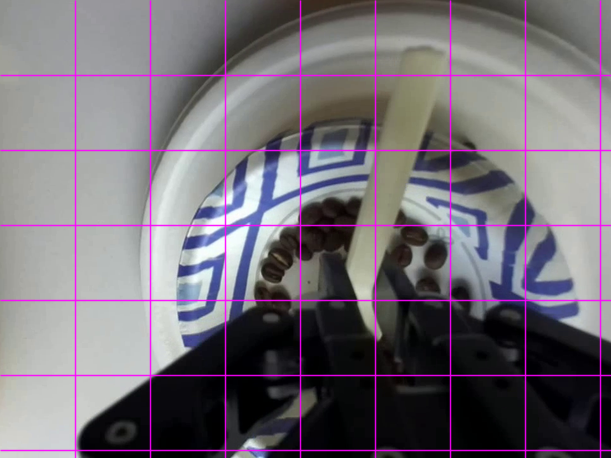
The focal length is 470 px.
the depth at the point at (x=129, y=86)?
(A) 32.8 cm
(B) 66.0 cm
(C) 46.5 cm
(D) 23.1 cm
(D) 23.1 cm

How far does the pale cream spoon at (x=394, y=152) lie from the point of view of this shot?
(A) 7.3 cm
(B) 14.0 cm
(B) 14.0 cm

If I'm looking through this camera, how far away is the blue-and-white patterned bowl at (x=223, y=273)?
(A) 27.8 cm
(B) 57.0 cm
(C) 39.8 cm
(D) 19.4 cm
(D) 19.4 cm

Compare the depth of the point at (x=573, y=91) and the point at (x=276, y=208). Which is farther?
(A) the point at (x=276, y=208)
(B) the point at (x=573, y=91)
(A) the point at (x=276, y=208)

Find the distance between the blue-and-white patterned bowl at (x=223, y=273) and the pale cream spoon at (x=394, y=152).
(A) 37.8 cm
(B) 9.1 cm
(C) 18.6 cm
(B) 9.1 cm

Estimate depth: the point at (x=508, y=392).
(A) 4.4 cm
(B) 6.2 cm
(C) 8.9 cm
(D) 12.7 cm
(C) 8.9 cm

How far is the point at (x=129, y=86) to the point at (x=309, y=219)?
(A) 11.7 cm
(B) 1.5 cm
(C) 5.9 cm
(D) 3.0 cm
(A) 11.7 cm

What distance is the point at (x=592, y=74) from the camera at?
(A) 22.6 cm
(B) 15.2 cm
(B) 15.2 cm

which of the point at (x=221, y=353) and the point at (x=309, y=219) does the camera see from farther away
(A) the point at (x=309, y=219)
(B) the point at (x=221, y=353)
(A) the point at (x=309, y=219)

